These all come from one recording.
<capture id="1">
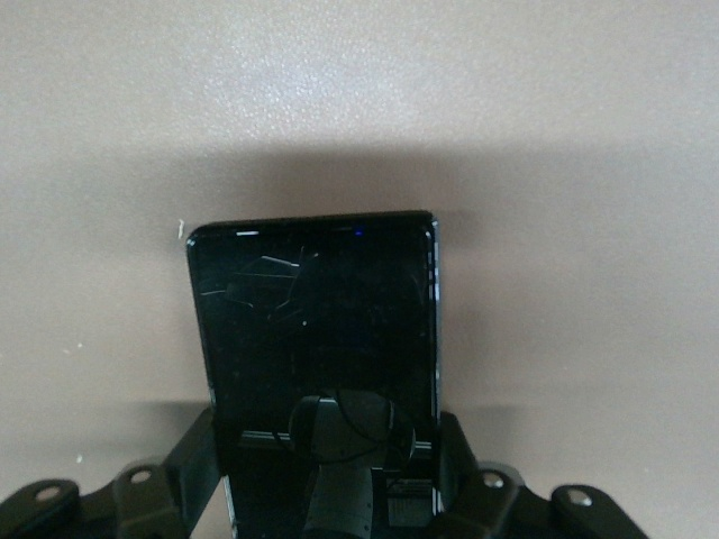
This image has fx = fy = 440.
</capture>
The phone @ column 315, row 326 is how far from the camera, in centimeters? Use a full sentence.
The depth of the phone @ column 315, row 326 is 12.4 centimeters.
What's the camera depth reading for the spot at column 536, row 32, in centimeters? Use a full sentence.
From the look of it, the spot at column 536, row 32 is 11.5 centimeters from the camera.
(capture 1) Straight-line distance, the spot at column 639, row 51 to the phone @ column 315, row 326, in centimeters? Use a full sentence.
As the crow flies, the spot at column 639, row 51 to the phone @ column 315, row 326 is 11.6 centimeters.
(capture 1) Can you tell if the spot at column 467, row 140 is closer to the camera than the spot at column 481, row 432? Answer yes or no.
Yes.
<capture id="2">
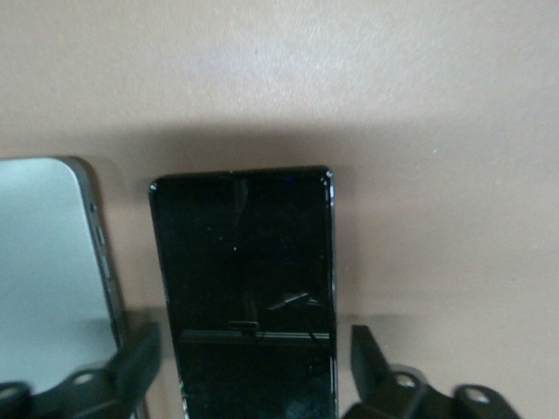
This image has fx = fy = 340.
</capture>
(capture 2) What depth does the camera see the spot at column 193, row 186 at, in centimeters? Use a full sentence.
The distance from the camera to the spot at column 193, row 186 is 12.9 centimeters.
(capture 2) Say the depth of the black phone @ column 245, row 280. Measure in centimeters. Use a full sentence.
From where the picture was taken, the black phone @ column 245, row 280 is about 13.9 centimeters away.
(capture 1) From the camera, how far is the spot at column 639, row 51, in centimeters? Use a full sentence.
The scene depth at the spot at column 639, row 51 is 11.6 centimeters.
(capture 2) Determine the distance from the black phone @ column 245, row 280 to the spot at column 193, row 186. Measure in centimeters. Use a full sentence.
As the crow flies, the black phone @ column 245, row 280 to the spot at column 193, row 186 is 4.4 centimeters.
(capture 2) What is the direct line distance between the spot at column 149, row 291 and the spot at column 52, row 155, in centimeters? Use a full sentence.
The distance from the spot at column 149, row 291 to the spot at column 52, row 155 is 7.0 centimeters.
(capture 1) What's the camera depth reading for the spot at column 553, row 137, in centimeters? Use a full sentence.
The spot at column 553, row 137 is at a depth of 12.2 centimeters.
